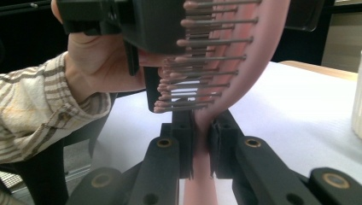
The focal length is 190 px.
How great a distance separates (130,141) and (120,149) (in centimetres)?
2.3

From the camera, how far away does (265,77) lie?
0.465m

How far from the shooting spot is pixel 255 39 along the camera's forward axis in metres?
0.060

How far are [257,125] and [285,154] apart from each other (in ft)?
0.232

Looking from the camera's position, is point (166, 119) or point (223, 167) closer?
point (223, 167)

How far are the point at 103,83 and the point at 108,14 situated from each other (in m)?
0.126

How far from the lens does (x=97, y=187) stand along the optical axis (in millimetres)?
52

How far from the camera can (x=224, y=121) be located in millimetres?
80

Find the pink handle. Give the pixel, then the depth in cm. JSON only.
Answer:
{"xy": [200, 188], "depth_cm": 8.8}

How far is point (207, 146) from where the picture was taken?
0.286 ft

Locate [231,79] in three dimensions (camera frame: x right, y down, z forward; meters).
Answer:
(0.020, -0.009, 0.071)

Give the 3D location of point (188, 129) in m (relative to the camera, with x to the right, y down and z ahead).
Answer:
(0.003, 0.011, 0.077)

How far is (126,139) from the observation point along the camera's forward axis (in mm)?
329

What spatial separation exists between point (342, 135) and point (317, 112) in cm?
6.0

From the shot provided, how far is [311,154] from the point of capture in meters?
0.221

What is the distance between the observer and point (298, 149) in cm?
23.4

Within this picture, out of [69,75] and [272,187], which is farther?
[69,75]
